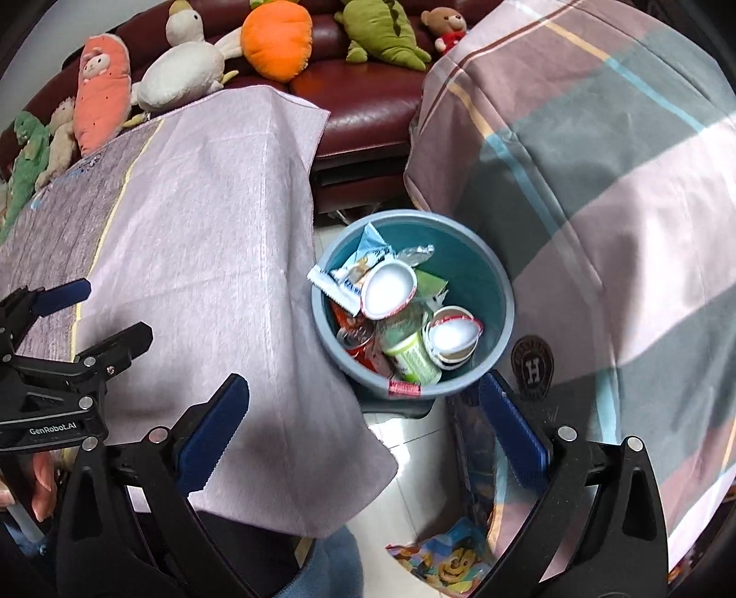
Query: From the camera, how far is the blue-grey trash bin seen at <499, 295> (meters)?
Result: Around 0.314 meters.
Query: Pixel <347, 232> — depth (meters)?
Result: Roughly 0.337 meters.
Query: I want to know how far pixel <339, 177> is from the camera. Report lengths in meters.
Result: Close to 0.655 meters.
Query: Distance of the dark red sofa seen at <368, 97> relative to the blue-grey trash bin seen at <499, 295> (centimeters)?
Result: Approximately 55.5 centimeters.
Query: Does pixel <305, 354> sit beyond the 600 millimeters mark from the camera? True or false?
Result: False.
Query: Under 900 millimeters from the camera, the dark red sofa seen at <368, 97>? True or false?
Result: True.
